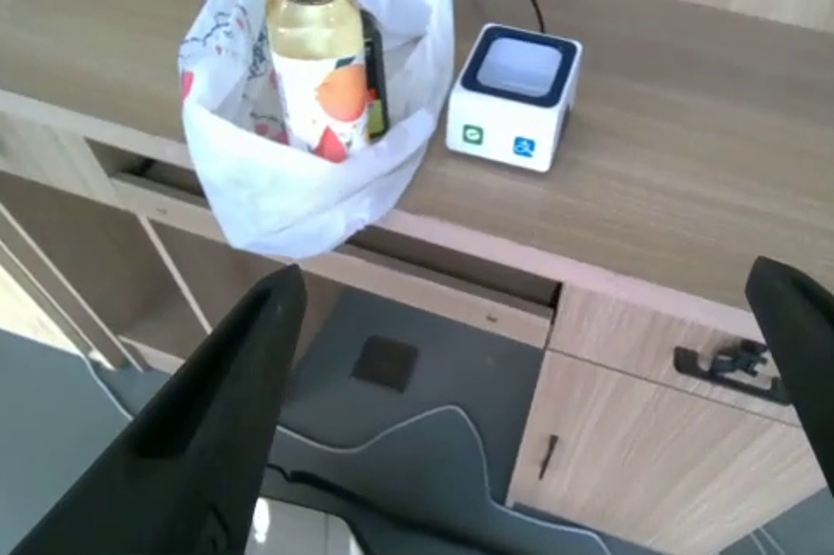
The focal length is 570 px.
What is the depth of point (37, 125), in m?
0.575
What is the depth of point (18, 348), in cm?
116.1
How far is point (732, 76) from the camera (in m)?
0.614
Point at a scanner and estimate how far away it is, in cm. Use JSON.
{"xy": [516, 95], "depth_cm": 46.5}
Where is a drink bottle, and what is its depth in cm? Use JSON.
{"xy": [312, 63], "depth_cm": 36.6}
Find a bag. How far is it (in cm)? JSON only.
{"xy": [301, 165], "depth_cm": 39.8}
